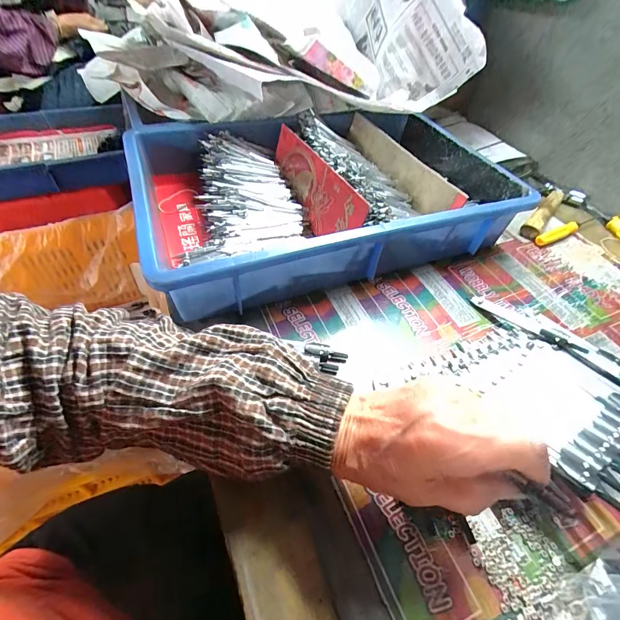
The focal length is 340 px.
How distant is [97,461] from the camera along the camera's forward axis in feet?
1.912

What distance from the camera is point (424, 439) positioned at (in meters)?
0.163

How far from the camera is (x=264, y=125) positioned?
1.599 ft

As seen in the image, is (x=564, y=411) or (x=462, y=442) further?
(x=564, y=411)

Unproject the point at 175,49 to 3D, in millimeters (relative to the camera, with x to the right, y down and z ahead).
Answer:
(-173, -336, 436)

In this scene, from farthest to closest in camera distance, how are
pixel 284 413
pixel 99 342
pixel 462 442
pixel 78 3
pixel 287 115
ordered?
pixel 78 3, pixel 287 115, pixel 99 342, pixel 284 413, pixel 462 442

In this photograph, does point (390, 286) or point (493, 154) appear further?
point (493, 154)

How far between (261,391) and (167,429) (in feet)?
0.226

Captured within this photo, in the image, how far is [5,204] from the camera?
70.6 centimetres

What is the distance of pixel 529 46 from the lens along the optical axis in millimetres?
523

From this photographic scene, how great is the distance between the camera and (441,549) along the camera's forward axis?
0.227 metres

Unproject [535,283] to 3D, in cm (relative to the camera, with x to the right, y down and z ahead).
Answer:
(27.2, -3.2, 40.8)

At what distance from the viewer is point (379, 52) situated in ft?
1.612

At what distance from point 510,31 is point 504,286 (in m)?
0.436

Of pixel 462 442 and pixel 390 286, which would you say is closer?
pixel 462 442

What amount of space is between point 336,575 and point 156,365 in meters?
0.175

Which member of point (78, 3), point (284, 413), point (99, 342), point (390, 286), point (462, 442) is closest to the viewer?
point (462, 442)

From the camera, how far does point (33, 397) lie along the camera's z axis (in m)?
0.211

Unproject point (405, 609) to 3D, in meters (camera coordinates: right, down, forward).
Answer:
(0.058, 0.182, 0.205)

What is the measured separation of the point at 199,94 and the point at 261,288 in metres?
0.322

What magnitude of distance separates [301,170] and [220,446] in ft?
1.214

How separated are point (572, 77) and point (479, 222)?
33.7cm

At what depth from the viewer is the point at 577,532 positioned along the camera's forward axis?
240 mm
